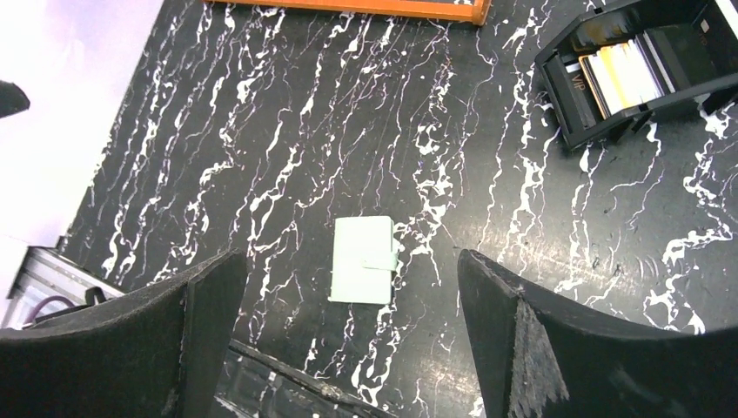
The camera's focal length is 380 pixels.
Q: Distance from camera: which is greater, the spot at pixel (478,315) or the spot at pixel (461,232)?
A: spot at pixel (461,232)
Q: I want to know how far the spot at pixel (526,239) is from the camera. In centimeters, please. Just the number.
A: 42.4
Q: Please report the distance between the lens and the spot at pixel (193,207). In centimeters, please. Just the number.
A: 57.9
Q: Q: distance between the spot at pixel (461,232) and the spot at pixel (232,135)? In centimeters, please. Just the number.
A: 37.8
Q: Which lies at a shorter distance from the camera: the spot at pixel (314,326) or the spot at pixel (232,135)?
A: spot at pixel (314,326)
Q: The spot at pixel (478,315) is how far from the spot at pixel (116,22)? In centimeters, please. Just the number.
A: 82.9
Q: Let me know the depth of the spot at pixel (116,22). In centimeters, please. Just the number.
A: 67.3
